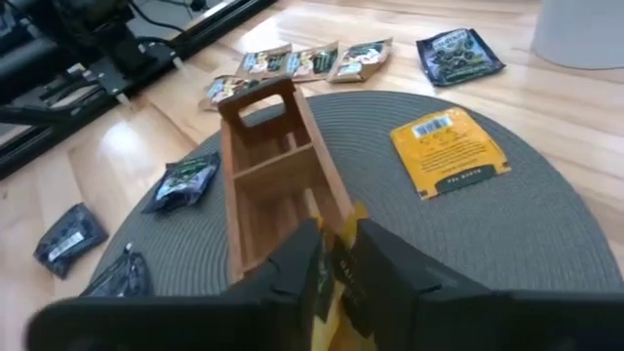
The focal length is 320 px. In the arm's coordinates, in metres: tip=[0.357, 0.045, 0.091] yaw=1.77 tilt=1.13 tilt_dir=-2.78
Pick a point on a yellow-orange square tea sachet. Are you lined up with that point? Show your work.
Yellow-orange square tea sachet: pixel (451, 155)
Where the gripper would land if lowered vertically: (384, 324)
Gap right in the picture ≈ 0.068 m
Gap up in the picture ≈ 0.112 m
Picture right, in the arm's axes = (cos(yaw), sin(yaw)) = (cos(1.77), sin(1.77)) = (-0.198, 0.980)
Picture up, in the arm's axes = (-sin(yaw), cos(yaw)) = (-0.980, -0.198)
Move = gap right × picture right + gap up × picture up = 0.068 × (-0.198, 0.980) + 0.112 × (-0.980, -0.198) = (-0.123, 0.044) m
Goal = tip + move = (0.357, 0.045) + (-0.123, 0.044) = (0.234, 0.089) m
Length of the move = √((-0.123)² + 0.044²) = 0.131 m
Lined up (within 0.02 m)? 0.131 ≥ 0.02, so no
